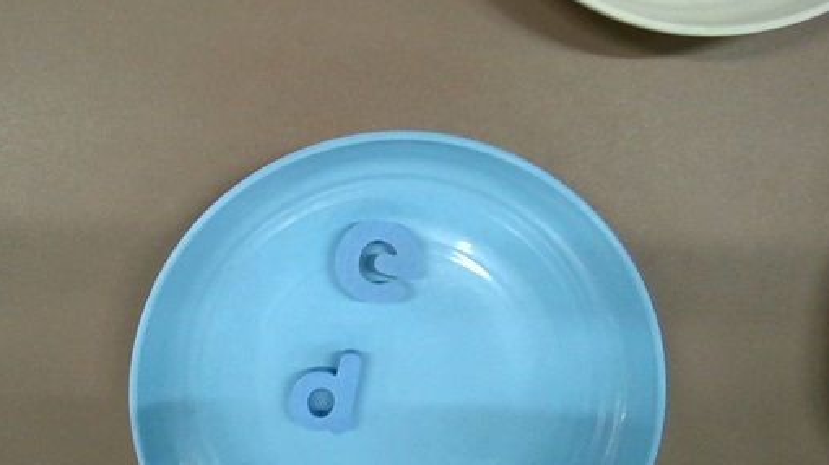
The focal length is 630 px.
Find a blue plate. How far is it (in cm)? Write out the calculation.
Location: (400, 311)
Opposite edges: (145, 309), (663, 396)
Span in pixels = √((663 - 145)² + (396 - 309)²) = 525 px
Actual span ≈ 19.4 cm
Distance = focal length · actual span / span in pixels = 630 · 19.4 / 525 = 23.3 cm
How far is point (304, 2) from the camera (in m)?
0.240
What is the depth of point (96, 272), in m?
0.253
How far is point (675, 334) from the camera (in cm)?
25.7
